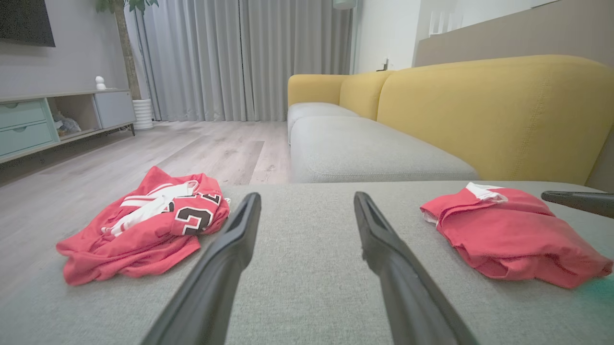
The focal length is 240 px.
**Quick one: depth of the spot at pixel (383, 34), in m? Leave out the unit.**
2.29

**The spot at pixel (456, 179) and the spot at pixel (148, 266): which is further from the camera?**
spot at pixel (456, 179)

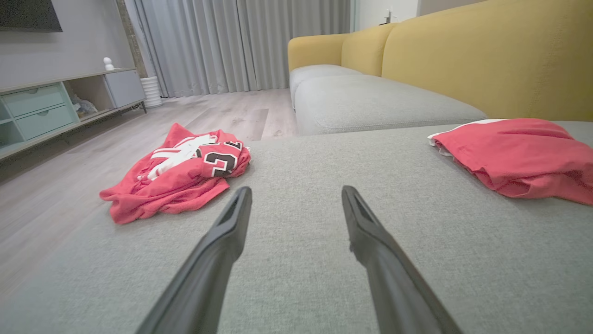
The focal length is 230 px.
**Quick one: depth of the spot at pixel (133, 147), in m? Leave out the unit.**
1.64

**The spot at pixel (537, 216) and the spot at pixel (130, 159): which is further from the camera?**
spot at pixel (130, 159)

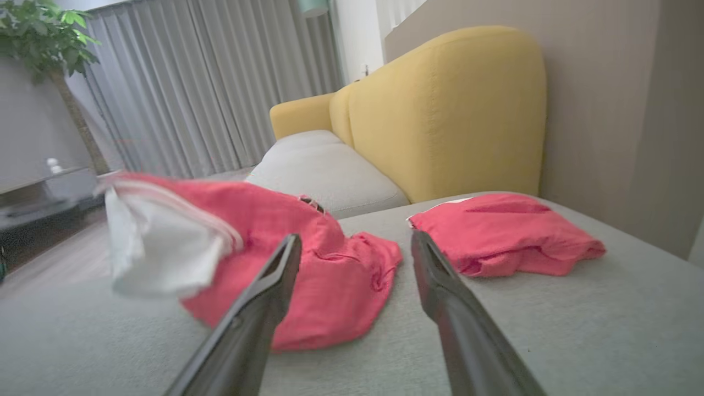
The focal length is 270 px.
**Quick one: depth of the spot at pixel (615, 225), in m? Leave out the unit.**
0.54

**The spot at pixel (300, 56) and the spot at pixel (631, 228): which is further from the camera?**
spot at pixel (300, 56)

